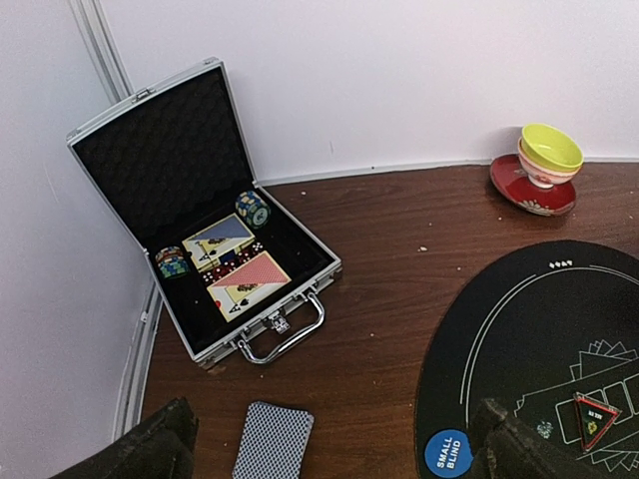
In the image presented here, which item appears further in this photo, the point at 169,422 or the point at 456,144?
the point at 456,144

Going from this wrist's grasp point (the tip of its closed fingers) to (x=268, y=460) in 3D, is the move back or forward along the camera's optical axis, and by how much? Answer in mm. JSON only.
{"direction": "forward", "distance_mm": 179}

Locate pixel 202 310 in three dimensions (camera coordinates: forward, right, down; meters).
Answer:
(0.379, -0.151, 0.073)

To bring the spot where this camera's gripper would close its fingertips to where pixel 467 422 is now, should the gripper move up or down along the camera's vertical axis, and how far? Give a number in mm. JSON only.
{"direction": "down", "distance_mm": 118}

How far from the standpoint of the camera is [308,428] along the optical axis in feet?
0.96

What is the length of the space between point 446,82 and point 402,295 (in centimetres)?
33.7

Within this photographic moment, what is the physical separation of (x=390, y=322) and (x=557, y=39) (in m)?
0.52

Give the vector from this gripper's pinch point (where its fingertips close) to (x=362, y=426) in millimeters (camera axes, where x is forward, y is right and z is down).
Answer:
(206, 33, 121)

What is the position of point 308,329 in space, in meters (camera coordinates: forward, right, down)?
(0.368, -0.022, 0.089)

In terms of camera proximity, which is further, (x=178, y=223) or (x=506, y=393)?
(x=178, y=223)

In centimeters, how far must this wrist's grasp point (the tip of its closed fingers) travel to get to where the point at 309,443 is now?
24.3

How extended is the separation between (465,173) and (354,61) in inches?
10.27

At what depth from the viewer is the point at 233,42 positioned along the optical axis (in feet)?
1.33

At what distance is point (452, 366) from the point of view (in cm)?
32.5

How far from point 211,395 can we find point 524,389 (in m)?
0.34

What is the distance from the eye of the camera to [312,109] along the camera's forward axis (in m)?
0.49

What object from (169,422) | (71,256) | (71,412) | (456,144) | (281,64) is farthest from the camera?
(456,144)

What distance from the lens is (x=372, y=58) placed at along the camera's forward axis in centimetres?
43.2

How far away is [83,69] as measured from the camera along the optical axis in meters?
0.34

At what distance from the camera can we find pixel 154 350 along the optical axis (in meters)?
0.38

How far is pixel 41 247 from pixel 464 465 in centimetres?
49.5

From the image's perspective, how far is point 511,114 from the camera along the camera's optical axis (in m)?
0.49

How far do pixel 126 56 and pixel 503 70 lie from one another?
0.59 m

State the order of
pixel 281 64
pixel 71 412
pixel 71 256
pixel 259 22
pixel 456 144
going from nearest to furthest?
pixel 71 412 < pixel 71 256 < pixel 259 22 < pixel 281 64 < pixel 456 144

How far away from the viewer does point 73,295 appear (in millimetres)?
329

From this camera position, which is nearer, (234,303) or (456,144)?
(234,303)

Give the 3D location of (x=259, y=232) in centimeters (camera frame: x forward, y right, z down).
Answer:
(45.7, -9.5, -2.4)
